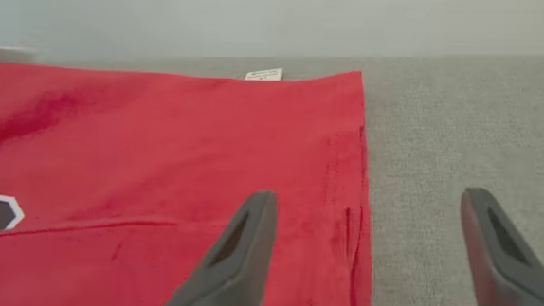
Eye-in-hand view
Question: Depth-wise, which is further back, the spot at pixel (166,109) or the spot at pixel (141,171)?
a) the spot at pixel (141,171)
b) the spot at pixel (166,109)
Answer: b)

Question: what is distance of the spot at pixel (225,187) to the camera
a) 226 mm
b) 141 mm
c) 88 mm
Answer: a)

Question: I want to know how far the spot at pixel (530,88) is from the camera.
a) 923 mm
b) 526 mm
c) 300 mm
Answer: c)

